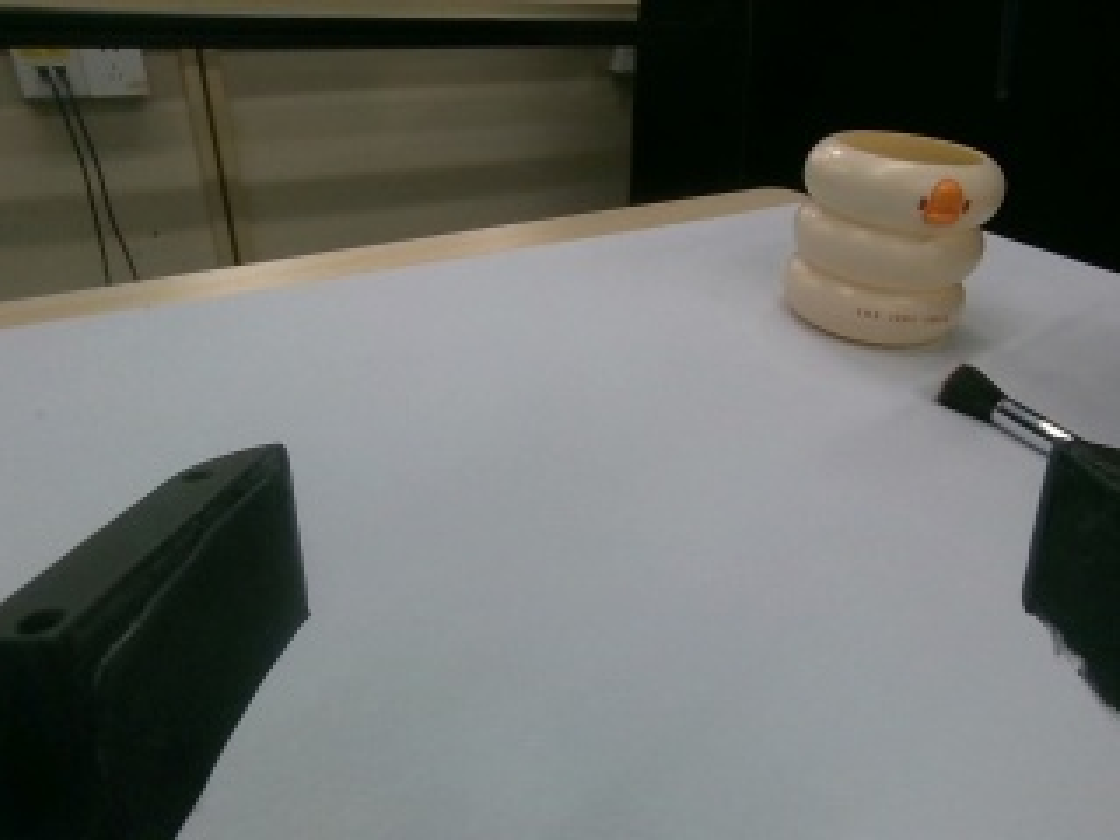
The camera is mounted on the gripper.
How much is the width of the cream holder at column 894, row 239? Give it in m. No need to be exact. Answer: Best guess: 0.10 meters.
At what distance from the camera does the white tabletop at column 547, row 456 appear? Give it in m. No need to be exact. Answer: About 0.31 meters from the camera.
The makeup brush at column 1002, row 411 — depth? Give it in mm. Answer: 350 millimeters or so.
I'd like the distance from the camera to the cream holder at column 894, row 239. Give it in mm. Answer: About 386 millimeters.
